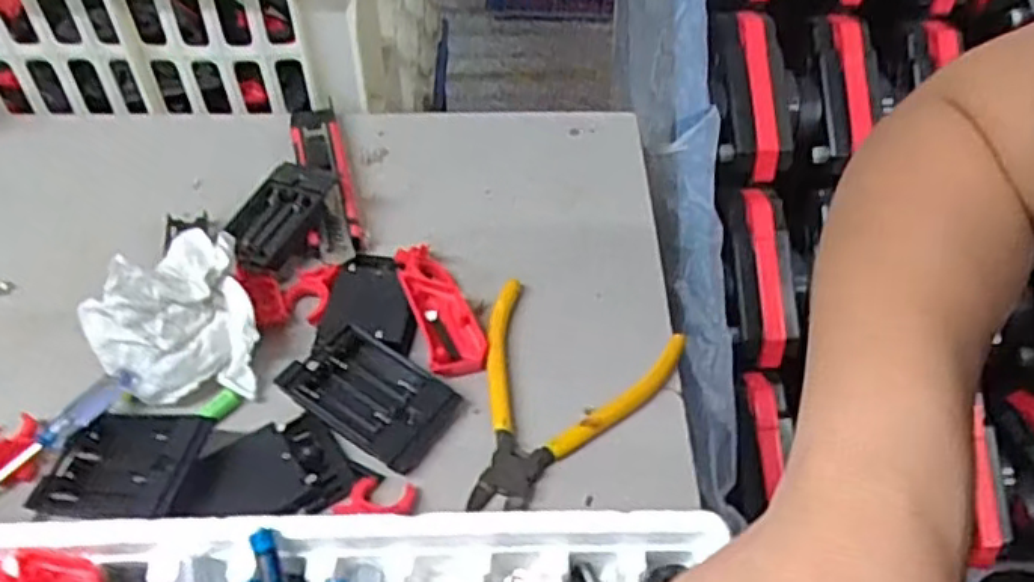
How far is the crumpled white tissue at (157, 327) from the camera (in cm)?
44.2
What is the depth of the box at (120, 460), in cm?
40.5
